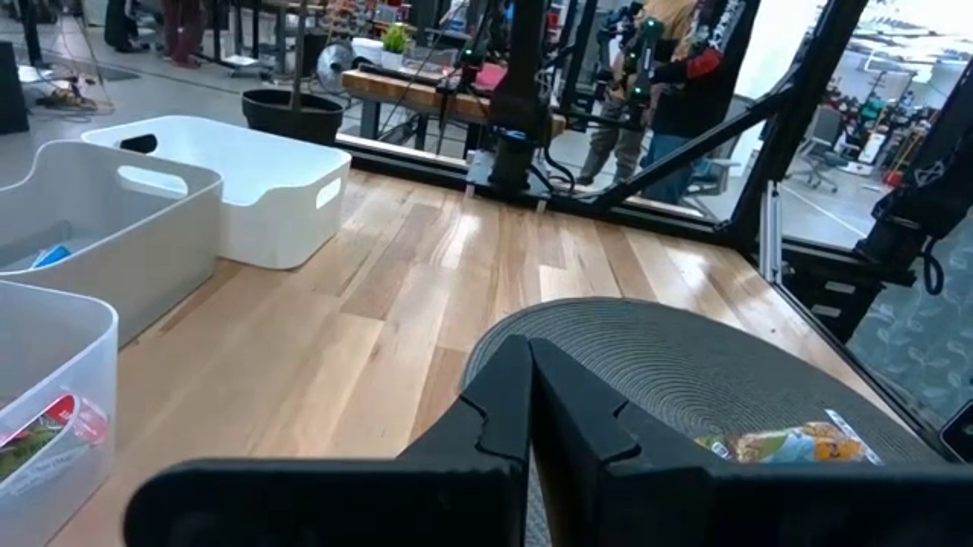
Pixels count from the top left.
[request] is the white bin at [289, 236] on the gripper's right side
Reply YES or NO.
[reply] NO
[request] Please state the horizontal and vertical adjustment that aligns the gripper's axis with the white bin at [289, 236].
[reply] left 0.183m / down 0.054m
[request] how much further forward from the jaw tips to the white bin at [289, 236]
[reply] about 0.310m
